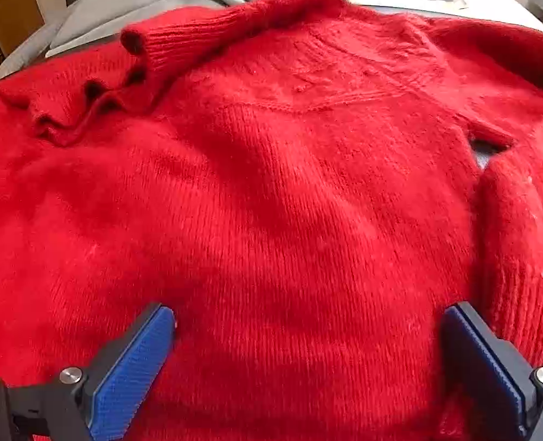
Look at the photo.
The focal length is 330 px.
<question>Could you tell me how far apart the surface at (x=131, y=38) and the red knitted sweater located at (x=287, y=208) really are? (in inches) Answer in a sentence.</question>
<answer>The surface at (x=131, y=38) and the red knitted sweater located at (x=287, y=208) are 5.9 inches apart.</answer>
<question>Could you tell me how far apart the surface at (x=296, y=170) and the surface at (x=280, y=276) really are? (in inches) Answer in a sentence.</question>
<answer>The surface at (x=296, y=170) and the surface at (x=280, y=276) are 1.8 inches apart.</answer>
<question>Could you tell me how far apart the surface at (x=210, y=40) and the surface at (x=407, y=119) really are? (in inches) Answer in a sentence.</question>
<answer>The surface at (x=210, y=40) and the surface at (x=407, y=119) are 5.1 inches apart.</answer>
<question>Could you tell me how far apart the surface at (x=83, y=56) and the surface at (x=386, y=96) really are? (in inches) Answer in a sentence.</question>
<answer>The surface at (x=83, y=56) and the surface at (x=386, y=96) are 9.3 inches apart.</answer>
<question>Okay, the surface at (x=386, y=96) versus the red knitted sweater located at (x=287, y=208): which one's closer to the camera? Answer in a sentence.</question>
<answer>For the surface at (x=386, y=96) versus the red knitted sweater located at (x=287, y=208), closer to the camera is the red knitted sweater located at (x=287, y=208).</answer>
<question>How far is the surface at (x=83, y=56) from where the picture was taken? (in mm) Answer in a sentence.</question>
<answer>The camera sees the surface at (x=83, y=56) at a depth of 220 millimeters.</answer>
